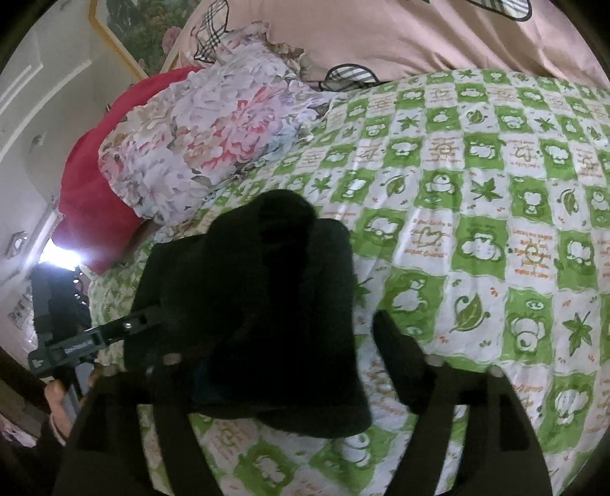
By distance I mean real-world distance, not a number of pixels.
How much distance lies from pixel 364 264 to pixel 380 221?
3.8 centimetres

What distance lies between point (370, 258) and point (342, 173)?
0.108 meters

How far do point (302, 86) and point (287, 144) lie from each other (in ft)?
0.383

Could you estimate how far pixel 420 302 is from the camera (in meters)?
0.125

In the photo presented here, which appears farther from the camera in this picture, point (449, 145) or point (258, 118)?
point (258, 118)

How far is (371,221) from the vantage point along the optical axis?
179 millimetres

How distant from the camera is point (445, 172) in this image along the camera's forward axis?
161 mm

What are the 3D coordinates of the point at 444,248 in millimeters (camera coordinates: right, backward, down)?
(93, -134, -2)

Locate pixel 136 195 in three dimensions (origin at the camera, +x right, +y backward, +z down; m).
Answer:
(-0.338, -0.380, -0.113)

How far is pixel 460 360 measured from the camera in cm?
9.3

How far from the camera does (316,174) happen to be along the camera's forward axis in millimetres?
256

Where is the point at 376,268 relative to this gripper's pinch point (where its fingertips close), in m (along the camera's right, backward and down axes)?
(0.049, -0.026, -0.025)

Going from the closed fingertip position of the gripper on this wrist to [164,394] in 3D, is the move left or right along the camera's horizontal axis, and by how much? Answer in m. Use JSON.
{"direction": "left", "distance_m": 0.046}

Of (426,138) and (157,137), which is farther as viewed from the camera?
(157,137)

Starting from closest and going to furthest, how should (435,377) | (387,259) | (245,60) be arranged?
(435,377) < (387,259) < (245,60)

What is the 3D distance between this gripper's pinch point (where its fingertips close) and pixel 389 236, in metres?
0.084

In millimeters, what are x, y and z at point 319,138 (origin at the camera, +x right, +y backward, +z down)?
(23, -302, -159)

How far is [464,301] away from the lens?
0.360ft

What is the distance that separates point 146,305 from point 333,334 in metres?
0.194

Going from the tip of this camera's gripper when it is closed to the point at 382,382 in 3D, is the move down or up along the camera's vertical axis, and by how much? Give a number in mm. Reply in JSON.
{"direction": "down", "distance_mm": 36}

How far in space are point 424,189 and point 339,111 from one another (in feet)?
0.714

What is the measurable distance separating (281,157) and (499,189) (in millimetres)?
288

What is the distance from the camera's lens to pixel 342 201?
0.208 meters

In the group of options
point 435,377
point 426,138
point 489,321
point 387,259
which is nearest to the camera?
point 435,377

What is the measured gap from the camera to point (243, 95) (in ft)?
1.051

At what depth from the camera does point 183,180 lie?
35.4 cm
